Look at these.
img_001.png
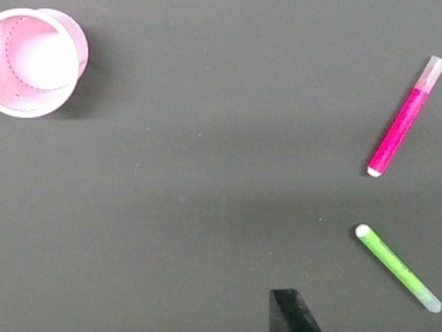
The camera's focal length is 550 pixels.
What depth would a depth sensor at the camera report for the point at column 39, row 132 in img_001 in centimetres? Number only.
54.4
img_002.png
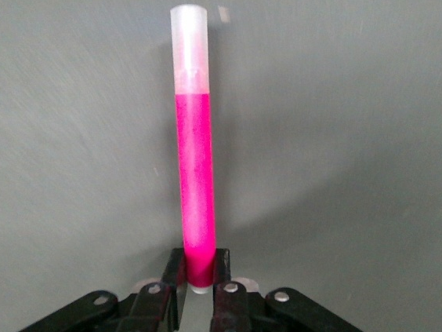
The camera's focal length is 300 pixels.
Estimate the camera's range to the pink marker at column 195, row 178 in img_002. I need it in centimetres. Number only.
13.8
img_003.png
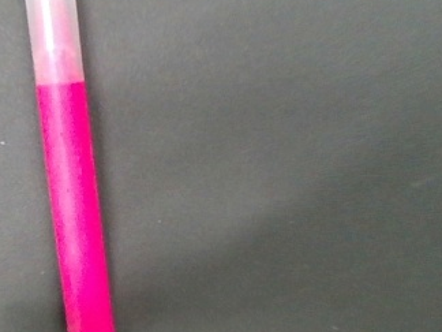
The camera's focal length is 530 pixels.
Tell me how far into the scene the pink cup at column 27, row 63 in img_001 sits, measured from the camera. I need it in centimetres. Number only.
51.7
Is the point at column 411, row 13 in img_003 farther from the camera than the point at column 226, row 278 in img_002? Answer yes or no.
yes
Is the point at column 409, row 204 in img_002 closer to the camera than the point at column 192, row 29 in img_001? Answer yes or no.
yes
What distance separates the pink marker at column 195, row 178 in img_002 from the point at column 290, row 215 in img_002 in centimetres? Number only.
6.7
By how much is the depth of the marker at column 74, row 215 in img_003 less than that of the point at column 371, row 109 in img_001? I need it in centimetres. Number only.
41.1
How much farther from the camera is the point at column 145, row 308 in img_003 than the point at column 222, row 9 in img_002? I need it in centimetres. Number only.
3.7
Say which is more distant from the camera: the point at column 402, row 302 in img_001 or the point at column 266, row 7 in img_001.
point at column 402, row 302 in img_001
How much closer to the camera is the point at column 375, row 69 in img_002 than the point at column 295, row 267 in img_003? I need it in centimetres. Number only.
3.4
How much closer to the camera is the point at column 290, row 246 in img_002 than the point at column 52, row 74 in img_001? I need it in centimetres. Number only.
34.5
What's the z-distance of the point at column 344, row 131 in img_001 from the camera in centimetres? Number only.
58.0
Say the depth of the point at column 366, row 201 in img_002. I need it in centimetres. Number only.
17.7
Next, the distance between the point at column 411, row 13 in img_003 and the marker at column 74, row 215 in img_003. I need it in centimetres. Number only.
13.2
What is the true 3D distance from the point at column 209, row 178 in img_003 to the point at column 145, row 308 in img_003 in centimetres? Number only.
5.2
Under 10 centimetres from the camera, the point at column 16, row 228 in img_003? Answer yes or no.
no
